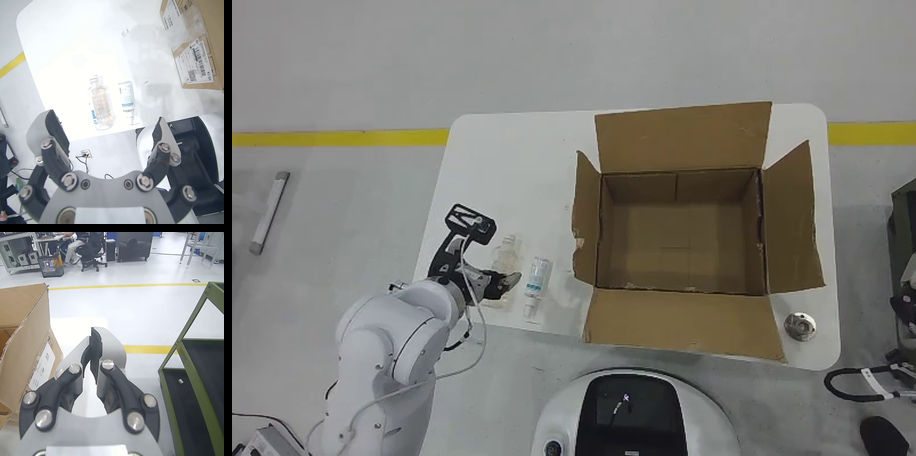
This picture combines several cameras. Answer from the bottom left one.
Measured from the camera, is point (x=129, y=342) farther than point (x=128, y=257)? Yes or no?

No.

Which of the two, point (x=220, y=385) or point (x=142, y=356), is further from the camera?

Point (x=142, y=356).

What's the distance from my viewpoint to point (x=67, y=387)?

About 0.08 m.

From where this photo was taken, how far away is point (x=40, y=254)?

About 2.43 m.

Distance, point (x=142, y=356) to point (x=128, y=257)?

About 2.93 m.

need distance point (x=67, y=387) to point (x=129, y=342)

About 1.22 m.

